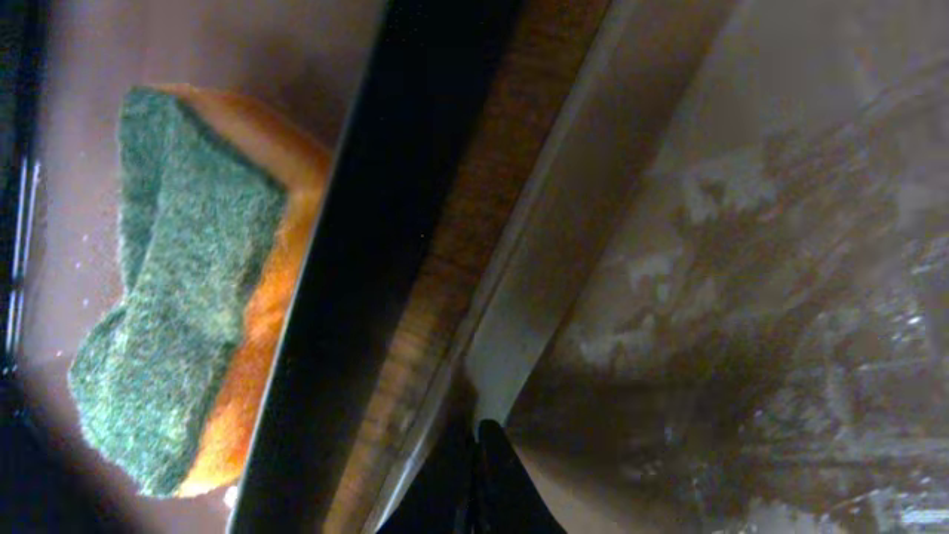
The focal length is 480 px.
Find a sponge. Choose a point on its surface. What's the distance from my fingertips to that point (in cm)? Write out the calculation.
Where the fingertips would meet: at (469, 441), depth ≈ 9.5 cm
Sponge: at (226, 168), depth ≈ 10.0 cm
Ahead = object depth − fingertip depth = 10.0 − 9.5 = 0.5 cm
Right of the fingertips ≈ -5.1 cm
Down from the fingertips ≈ -5.5 cm
Total distance = √(ahead² + right² + down²) = √(0.5² + (-5.1)² + (-5.5)²) = 7.5 cm
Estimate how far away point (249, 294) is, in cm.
10.9
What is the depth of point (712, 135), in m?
0.084
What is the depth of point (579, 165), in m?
0.090
